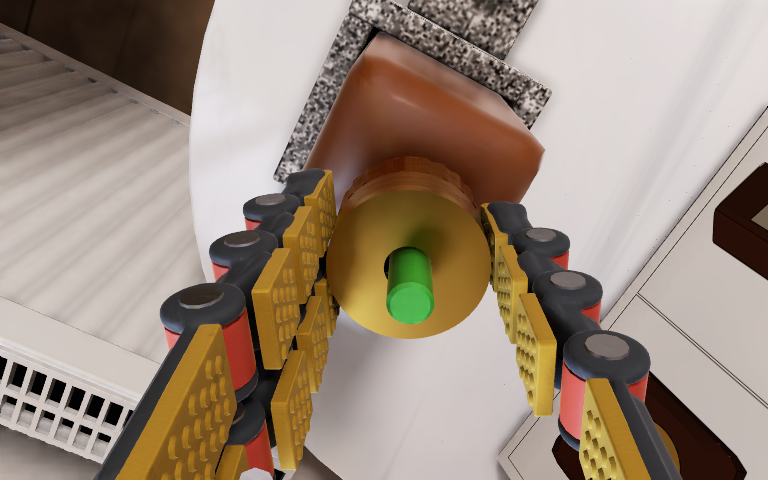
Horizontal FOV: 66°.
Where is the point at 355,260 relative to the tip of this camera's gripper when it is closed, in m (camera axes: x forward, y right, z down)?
(-0.004, -0.015, 0.000)

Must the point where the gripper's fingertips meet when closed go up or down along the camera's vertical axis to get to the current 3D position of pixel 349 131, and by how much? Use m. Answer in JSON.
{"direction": "up", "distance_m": 0.044}

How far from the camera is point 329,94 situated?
0.994ft

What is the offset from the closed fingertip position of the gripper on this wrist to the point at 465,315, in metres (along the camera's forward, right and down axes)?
(0.001, 0.016, 0.016)

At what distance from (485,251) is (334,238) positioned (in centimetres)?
4.2

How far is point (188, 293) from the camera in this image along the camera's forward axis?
10.6 cm

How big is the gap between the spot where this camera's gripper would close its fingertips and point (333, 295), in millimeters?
26

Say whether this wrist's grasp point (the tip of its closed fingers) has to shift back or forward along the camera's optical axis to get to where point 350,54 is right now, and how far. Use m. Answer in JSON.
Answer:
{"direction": "forward", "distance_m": 0.126}

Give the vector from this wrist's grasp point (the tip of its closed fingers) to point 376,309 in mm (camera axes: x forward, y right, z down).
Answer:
(2, -9, 14)

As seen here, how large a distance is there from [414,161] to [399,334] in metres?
0.05

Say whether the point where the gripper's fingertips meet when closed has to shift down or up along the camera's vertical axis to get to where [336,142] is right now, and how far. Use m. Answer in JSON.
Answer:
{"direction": "up", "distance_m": 0.040}

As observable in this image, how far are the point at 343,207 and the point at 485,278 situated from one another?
4.6 centimetres

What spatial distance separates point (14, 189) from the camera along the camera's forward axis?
1.837 feet

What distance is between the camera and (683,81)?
327mm

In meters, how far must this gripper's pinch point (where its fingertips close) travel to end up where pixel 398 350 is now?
0.24

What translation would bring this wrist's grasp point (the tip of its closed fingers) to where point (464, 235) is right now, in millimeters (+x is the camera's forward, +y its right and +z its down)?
(-8, 15, -7)

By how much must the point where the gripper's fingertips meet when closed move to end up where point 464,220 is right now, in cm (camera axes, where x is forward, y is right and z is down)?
(-1.0, 1.4, -1.1)

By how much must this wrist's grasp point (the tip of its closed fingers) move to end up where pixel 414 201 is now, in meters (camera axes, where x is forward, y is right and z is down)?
(-0.012, 0.001, -0.016)

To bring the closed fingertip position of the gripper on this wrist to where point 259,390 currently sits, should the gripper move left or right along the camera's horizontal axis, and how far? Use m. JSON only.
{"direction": "left", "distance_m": 0.034}

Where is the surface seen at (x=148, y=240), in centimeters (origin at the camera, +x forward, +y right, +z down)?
(60.3, -24.0, 0.1)
